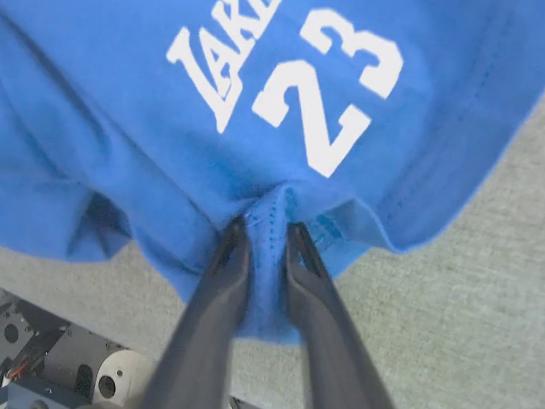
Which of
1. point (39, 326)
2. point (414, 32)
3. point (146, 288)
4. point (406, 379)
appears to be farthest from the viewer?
point (39, 326)

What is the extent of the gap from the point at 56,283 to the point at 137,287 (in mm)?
51

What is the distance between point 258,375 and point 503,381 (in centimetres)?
8.3

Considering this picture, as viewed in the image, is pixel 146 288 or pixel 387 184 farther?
pixel 146 288

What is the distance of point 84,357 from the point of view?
44.2 cm

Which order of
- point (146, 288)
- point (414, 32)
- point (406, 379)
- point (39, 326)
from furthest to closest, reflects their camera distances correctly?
point (39, 326) > point (146, 288) > point (406, 379) > point (414, 32)

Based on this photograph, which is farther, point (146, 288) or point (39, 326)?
point (39, 326)

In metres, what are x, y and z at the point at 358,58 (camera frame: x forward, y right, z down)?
(0.104, 0.027, -0.045)

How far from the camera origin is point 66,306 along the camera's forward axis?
0.165 metres

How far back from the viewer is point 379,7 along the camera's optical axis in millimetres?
103

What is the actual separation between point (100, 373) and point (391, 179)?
460mm

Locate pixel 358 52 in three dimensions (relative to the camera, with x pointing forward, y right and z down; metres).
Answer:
(0.104, 0.026, -0.047)

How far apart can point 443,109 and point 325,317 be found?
0.077 metres

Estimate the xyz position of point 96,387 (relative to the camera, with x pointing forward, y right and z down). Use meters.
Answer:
(0.423, -0.223, 0.233)

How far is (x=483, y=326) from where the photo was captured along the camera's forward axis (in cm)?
11.4

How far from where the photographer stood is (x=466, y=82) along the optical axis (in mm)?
102

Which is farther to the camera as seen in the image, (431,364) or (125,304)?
(125,304)

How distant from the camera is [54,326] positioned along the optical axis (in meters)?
0.441

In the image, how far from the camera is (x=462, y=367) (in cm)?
11.8

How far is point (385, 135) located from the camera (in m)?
0.108

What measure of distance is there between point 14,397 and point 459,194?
58.5cm

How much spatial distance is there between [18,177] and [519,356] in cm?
17.0

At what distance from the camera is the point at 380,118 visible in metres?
0.107
